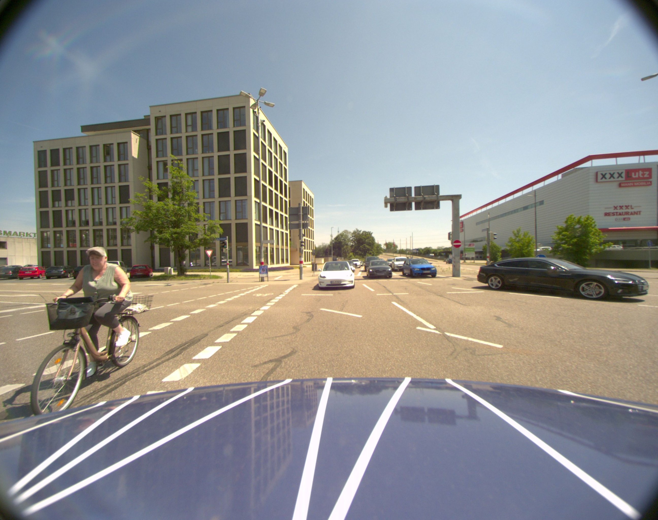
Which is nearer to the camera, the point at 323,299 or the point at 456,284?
the point at 323,299

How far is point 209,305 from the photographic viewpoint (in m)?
9.05

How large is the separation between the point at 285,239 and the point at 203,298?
3857 cm

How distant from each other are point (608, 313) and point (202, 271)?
36737 mm

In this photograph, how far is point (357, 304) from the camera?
839 cm

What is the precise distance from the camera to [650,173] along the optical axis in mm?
63869

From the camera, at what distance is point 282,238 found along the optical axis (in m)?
47.3

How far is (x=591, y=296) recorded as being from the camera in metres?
7.35

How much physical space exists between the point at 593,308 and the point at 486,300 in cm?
259

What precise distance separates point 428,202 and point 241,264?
2834cm

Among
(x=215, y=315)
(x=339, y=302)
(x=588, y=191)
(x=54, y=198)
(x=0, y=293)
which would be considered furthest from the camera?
(x=588, y=191)

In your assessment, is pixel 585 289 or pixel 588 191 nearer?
pixel 585 289

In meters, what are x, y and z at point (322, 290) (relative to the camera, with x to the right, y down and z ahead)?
(-0.38, 1.40, 11.76)

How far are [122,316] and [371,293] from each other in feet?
29.0

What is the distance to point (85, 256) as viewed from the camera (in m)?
39.8

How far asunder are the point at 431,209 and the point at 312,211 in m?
59.4

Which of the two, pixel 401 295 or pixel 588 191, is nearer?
pixel 401 295

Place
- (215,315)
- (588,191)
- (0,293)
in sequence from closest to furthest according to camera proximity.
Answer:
(215,315) < (0,293) < (588,191)

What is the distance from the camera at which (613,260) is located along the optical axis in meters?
34.8

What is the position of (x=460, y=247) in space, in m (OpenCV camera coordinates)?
(9.17, -1.07, 16.27)

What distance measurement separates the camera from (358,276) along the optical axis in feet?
69.4

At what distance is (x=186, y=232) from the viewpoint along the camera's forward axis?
22234mm

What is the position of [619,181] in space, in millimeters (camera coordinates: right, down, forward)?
(82167, -22949, 65684)
